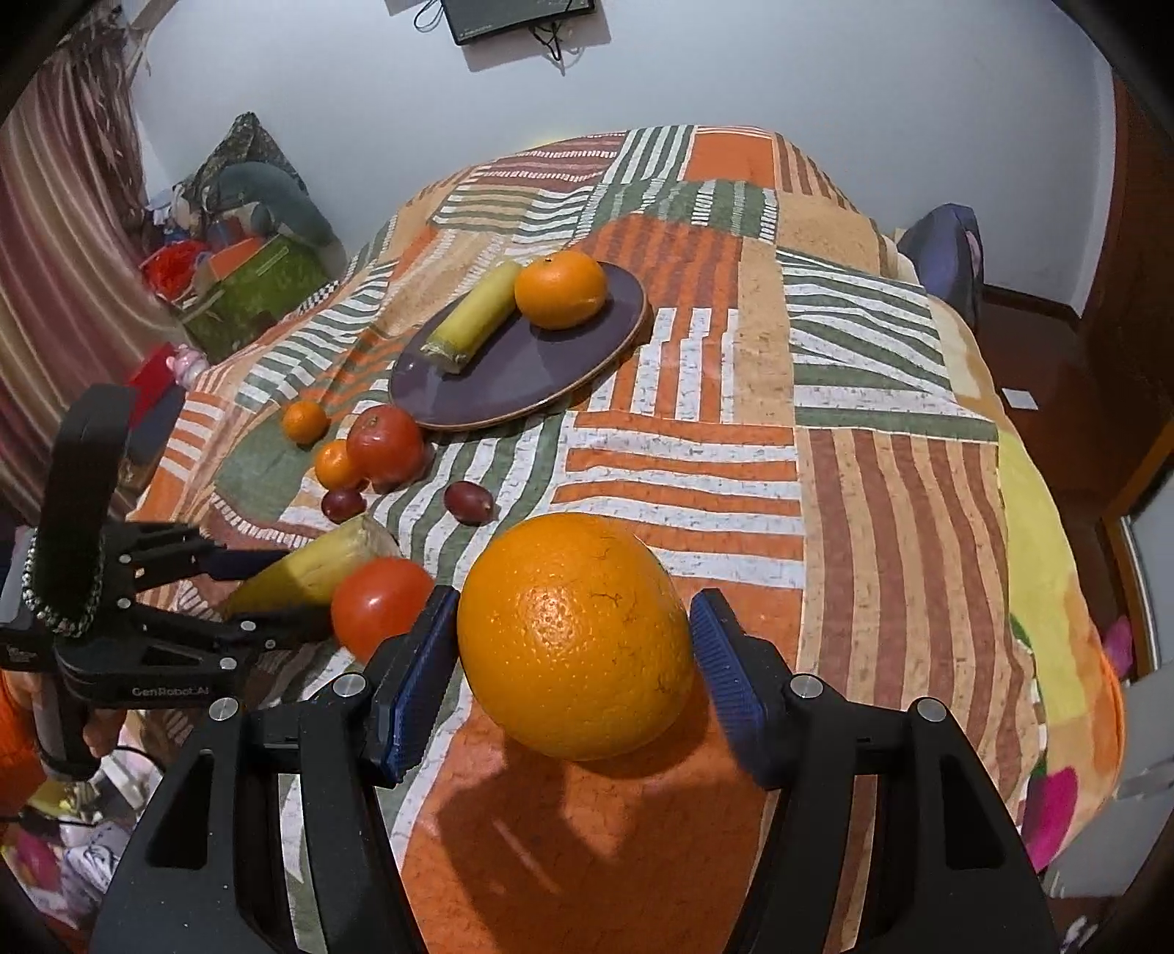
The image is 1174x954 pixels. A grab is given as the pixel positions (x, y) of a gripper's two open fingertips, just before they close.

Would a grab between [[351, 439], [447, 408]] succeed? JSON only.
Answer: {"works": false, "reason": "slips"}

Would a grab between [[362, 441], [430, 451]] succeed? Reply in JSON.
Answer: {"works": true}

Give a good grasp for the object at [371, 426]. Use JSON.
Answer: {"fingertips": [[346, 487], [434, 417]]}

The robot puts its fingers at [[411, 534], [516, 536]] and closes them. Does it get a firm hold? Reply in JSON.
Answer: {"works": false, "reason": "misses"}

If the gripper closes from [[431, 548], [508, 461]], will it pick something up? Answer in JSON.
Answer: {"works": false, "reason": "slips"}

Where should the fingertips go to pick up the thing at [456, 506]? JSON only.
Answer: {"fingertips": [[422, 501], [525, 506]]}

